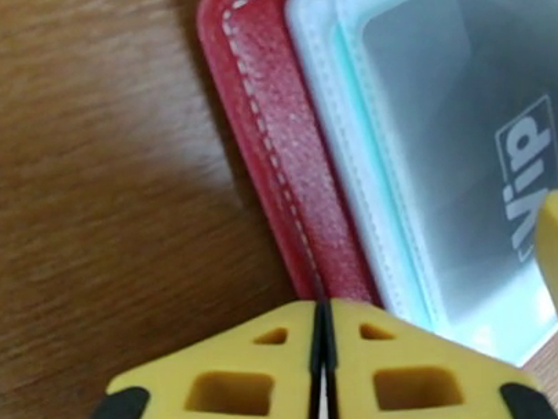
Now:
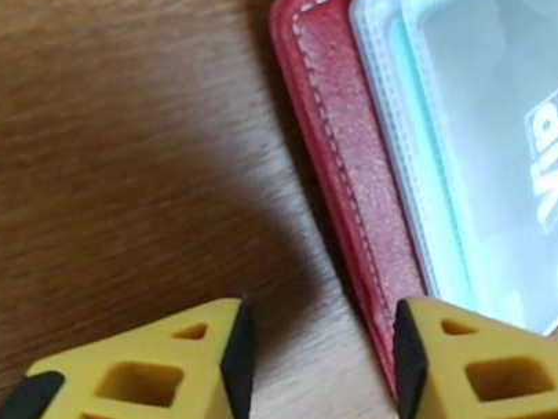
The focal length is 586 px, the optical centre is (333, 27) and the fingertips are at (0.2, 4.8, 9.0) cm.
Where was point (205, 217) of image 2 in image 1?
[141, 237]
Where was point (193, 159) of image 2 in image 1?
[122, 174]
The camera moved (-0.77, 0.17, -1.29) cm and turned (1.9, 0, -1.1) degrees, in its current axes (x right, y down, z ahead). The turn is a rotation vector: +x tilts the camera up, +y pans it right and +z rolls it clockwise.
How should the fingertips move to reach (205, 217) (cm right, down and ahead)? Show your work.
Same point in image 1: (141, 237)
Lens distortion: too large to triangulate
Depth by eye ≈ 8.8 cm
Right of the camera ≈ -2.0 cm
Down from the camera ≈ 3.0 cm
Offset = (right, down, depth) - fingertips = (-2.0, 3.0, 8.8) - (0.2, 4.8, 9.0) = (-2.2, -1.8, -0.2) cm
Between the fingers? maybe
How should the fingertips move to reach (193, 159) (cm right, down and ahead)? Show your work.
Same point in image 1: (122, 174)
Lens distortion: too large to triangulate
Depth by eye ≈ 8.7 cm
Right of the camera = (x - centre x) · depth / focal length = (193 - 333) · 8.7 / 586 = -2.1 cm
Down from the camera = (y - centre y) · depth / focal length = (159 - 27) · 8.7 / 586 = 2.0 cm
Offset = (right, down, depth) - fingertips = (-2.1, 2.0, 8.7) - (0.2, 4.8, 9.0) = (-2.3, -2.8, -0.3) cm
Between the fingers? no
